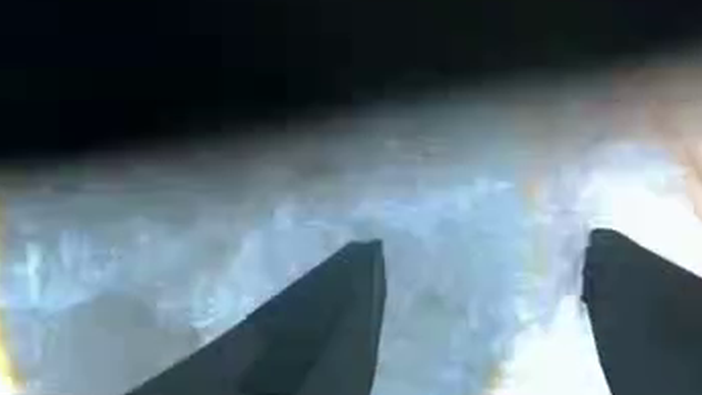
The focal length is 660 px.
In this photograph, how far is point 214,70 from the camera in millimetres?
209

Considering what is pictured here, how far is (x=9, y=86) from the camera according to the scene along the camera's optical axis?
0.675 feet

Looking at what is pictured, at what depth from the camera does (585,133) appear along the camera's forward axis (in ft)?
0.706

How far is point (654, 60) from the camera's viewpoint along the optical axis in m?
0.217

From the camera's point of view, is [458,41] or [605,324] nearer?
[605,324]

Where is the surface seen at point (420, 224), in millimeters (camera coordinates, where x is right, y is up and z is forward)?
(23, -8, 212)

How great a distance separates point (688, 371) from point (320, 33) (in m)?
0.164

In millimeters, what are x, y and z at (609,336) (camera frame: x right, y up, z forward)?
(37, -20, 93)

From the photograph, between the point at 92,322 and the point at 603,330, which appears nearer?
the point at 603,330

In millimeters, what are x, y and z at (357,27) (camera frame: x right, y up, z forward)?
(2, 55, 212)

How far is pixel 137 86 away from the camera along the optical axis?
0.208 m

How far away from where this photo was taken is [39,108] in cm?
20.6

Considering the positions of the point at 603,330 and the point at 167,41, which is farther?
the point at 167,41

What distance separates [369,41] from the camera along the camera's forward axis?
0.695 feet

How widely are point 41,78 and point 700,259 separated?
22.0 centimetres

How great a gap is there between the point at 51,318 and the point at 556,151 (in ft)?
0.537

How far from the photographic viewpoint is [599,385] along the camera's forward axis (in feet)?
0.705

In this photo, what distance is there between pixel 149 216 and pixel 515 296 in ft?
0.384

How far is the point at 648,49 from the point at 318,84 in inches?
4.49

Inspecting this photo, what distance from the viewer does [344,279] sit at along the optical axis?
85mm

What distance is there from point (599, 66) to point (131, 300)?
0.167 m
